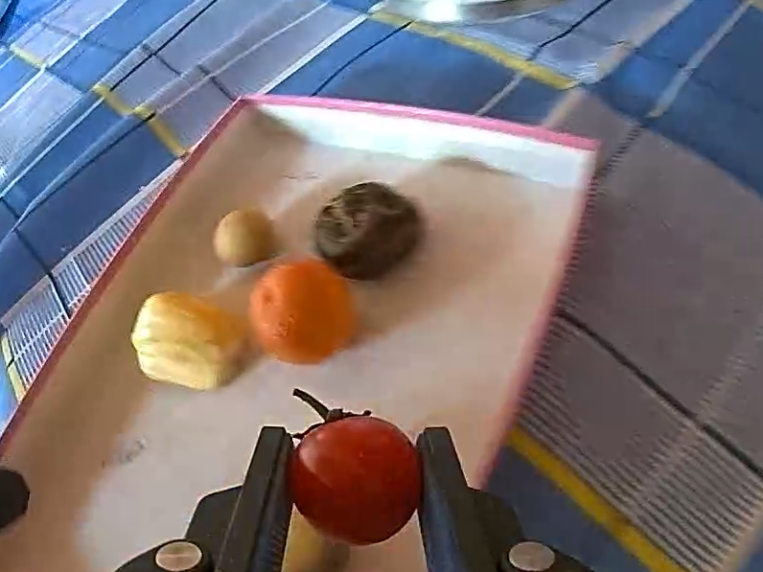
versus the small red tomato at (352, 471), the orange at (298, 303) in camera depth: farther
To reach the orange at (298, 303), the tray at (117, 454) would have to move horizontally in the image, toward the right.
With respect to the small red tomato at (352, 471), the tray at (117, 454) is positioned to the left in the frame.
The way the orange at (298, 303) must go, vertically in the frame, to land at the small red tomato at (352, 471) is down.
